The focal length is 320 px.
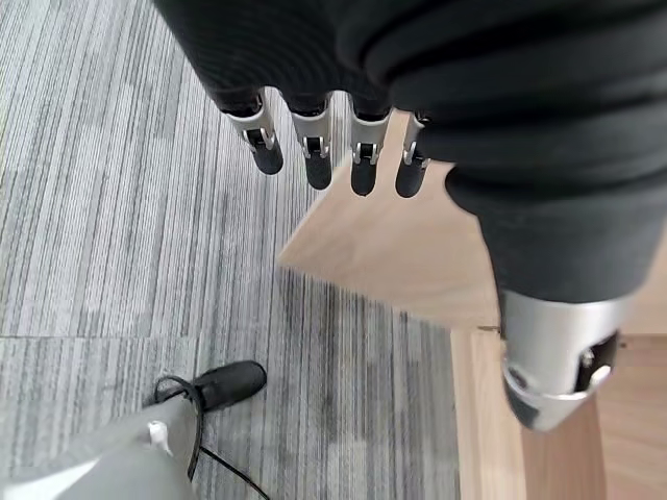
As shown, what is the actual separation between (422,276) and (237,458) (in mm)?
426

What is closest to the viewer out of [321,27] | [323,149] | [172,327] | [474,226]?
[321,27]

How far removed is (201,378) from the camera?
0.525m

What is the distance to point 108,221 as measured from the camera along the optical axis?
0.550 m

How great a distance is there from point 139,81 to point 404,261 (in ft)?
1.992

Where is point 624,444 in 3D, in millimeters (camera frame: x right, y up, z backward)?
(567, -353, -650)

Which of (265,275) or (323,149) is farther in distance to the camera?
(265,275)

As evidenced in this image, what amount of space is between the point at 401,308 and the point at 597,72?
0.639 m

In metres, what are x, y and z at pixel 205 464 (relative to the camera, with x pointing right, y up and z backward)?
(-0.216, -0.315, -0.525)

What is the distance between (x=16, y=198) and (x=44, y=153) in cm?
8.7

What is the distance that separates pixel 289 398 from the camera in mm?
584

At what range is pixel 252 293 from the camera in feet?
1.965

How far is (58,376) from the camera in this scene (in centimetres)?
48.7

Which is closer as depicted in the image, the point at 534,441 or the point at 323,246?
the point at 323,246

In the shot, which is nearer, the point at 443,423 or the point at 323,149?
the point at 323,149

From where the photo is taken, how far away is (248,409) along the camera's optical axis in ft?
1.837

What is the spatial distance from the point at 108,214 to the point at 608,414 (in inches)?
40.81

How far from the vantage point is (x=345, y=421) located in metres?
0.609

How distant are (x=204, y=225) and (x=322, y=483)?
1.662 feet

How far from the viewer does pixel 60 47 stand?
582 mm

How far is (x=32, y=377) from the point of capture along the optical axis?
0.476m

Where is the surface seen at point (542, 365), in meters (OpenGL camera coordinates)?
(0.041, -0.020, -0.066)

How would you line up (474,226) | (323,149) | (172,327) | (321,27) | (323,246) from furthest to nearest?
1. (172,327)
2. (323,246)
3. (474,226)
4. (323,149)
5. (321,27)
